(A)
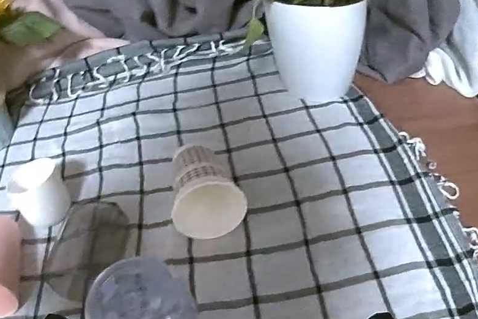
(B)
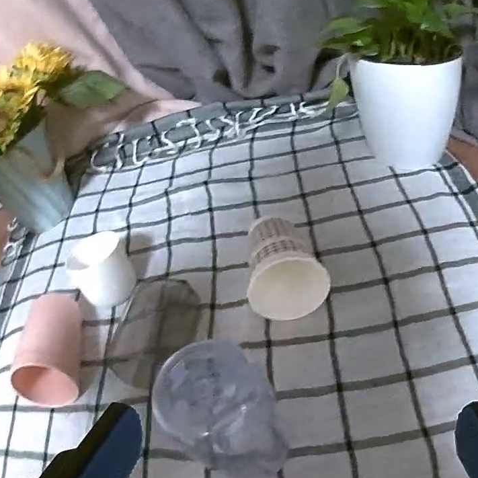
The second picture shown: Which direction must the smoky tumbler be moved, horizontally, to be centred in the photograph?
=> Right
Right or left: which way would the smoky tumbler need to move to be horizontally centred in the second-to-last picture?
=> Right
